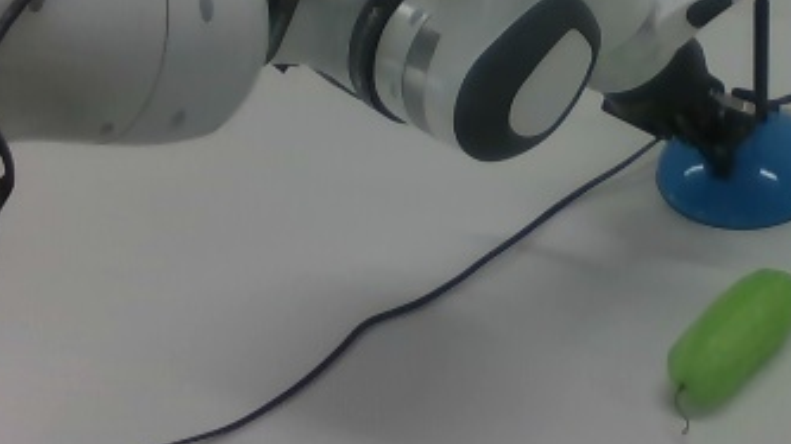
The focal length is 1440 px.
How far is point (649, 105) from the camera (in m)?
0.966
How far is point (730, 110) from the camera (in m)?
1.001
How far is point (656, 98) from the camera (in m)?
0.960
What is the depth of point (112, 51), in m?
0.625
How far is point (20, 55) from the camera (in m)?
0.600
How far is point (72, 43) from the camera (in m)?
0.612
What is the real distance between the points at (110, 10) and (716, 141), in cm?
54.1
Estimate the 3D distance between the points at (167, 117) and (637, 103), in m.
0.386
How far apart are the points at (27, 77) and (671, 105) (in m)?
0.476
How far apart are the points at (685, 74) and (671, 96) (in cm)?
1.7
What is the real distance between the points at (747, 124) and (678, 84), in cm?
6.7
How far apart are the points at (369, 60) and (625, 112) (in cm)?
20.3
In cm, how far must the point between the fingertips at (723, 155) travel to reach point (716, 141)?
4.7
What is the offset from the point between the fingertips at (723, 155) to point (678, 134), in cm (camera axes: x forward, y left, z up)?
-5.3, 4.0, 1.9
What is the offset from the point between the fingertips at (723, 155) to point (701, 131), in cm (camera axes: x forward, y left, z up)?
-6.9, 2.4, 2.2
